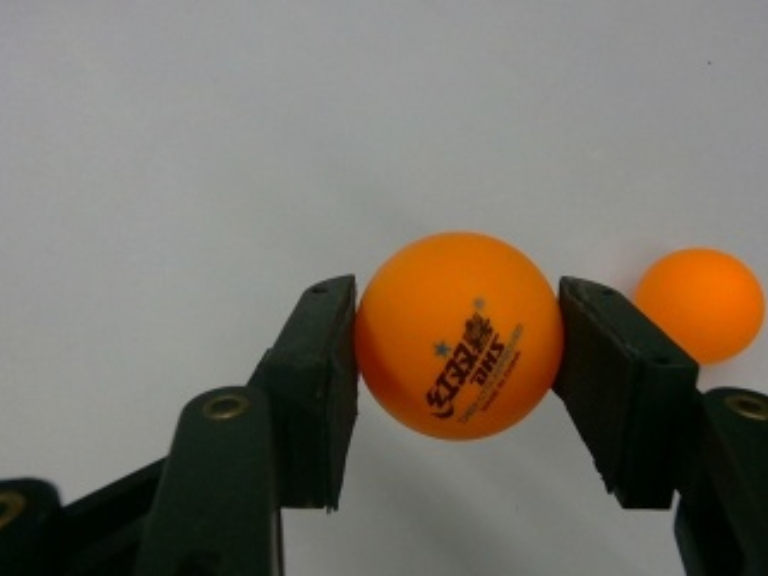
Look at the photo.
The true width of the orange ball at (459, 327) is 3 centimeters.
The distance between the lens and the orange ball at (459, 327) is 7 centimeters.
